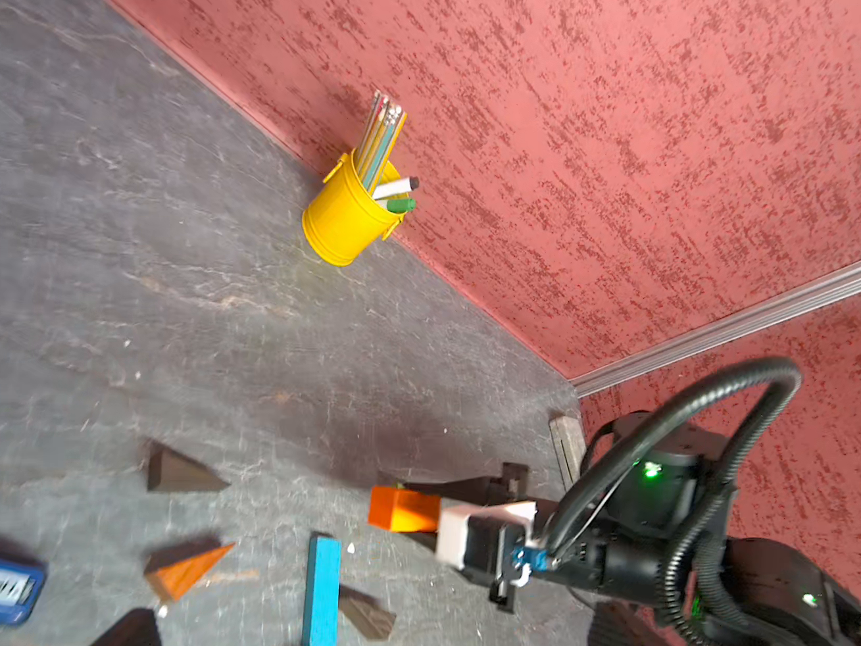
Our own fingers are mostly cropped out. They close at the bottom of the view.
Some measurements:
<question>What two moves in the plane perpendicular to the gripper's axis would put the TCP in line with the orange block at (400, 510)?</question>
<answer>right by 2.0 centimetres, then down by 16.4 centimetres</answer>
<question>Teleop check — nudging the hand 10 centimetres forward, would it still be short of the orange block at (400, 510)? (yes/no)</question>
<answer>yes</answer>
